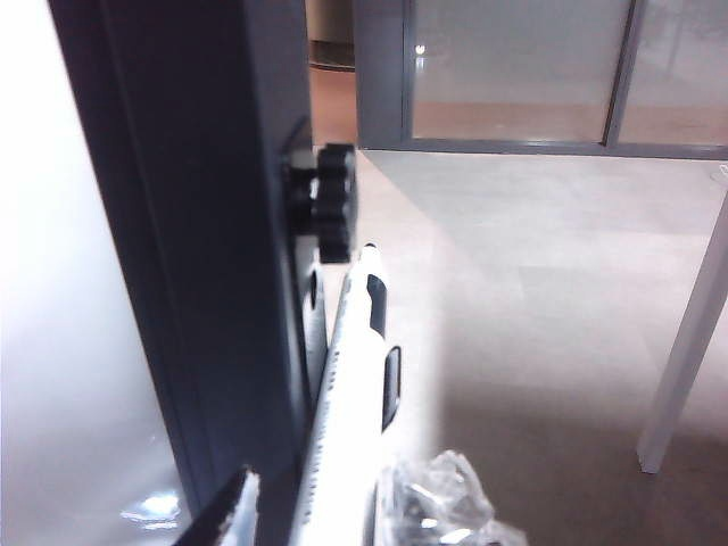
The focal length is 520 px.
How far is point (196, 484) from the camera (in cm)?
13.5
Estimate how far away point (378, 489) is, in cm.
10.0
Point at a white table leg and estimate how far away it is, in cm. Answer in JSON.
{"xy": [706, 302], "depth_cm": 90.1}
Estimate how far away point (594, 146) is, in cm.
276.6
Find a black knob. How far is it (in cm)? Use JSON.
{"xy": [334, 207], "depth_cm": 9.7}
